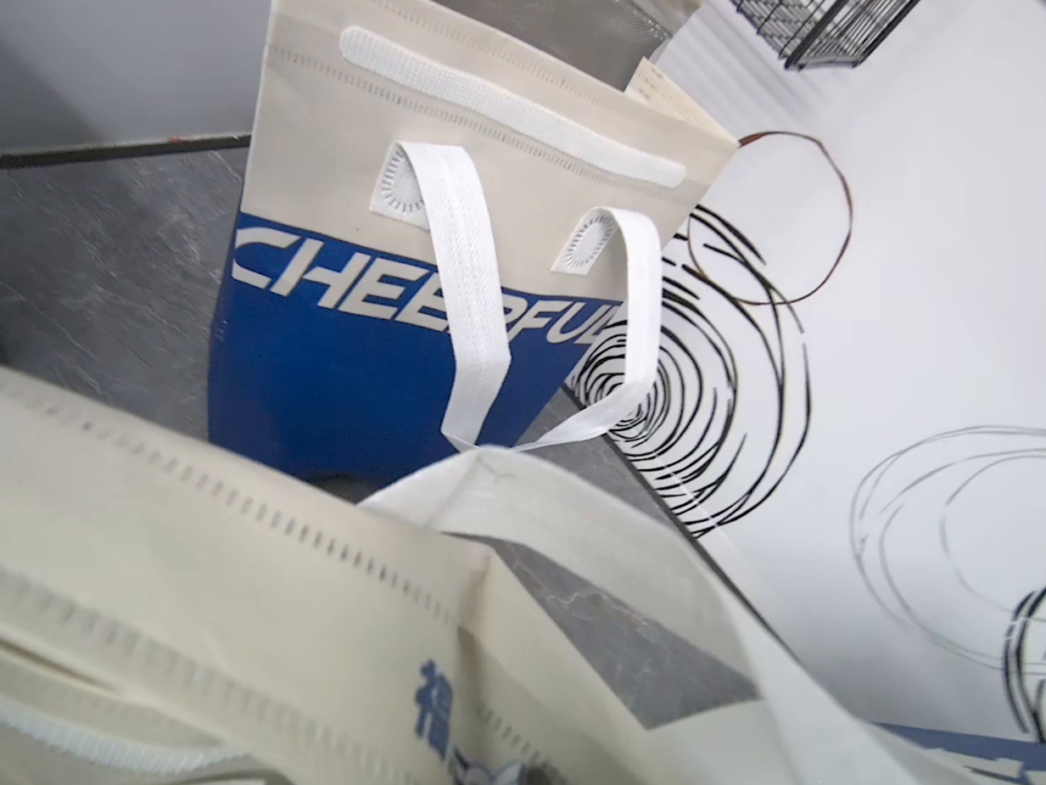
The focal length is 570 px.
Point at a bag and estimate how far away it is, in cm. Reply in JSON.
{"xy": [434, 144], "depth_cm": 20.4}
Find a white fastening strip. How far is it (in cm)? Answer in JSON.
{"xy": [372, 53], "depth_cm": 17.6}
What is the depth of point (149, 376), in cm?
36.7
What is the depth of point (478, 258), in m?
0.204
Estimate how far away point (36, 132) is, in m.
0.450
